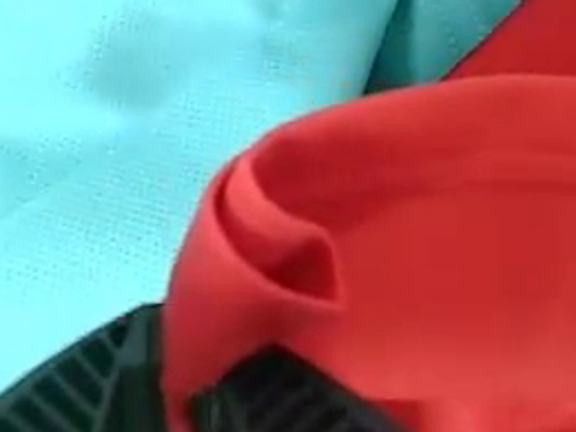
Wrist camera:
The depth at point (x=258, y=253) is 12.2cm.
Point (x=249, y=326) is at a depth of 12.0cm.
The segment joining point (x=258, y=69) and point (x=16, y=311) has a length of 6.4cm.
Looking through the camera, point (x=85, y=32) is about 18.1cm away.
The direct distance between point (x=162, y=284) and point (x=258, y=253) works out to 6.4cm.
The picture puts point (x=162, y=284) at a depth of 18.3cm.
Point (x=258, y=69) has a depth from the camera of 19.1cm.
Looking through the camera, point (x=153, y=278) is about 18.3cm away.
